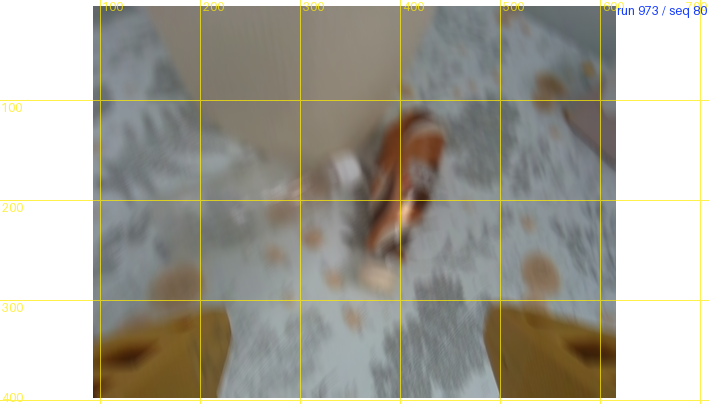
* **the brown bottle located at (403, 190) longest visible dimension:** 16.4 cm
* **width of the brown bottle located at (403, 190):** 5.0 cm
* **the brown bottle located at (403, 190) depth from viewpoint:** 26.7 cm
